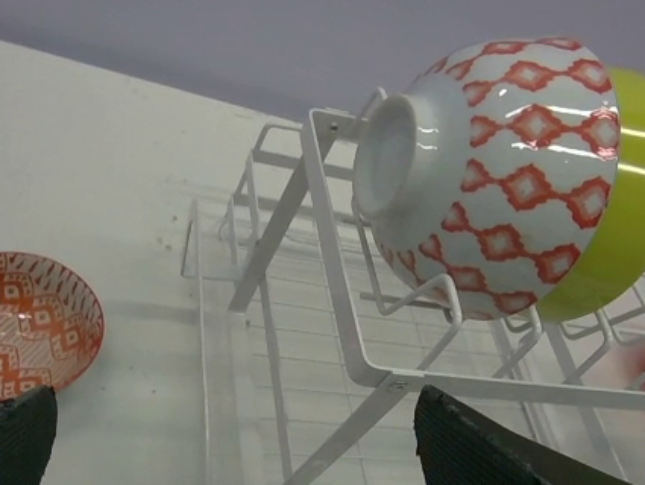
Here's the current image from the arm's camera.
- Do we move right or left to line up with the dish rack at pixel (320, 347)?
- Right
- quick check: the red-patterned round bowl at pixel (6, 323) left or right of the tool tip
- Left
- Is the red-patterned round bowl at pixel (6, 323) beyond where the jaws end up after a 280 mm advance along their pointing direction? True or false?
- False
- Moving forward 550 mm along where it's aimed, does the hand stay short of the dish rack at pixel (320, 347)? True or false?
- False
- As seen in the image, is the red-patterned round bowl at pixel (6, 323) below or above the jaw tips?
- Above
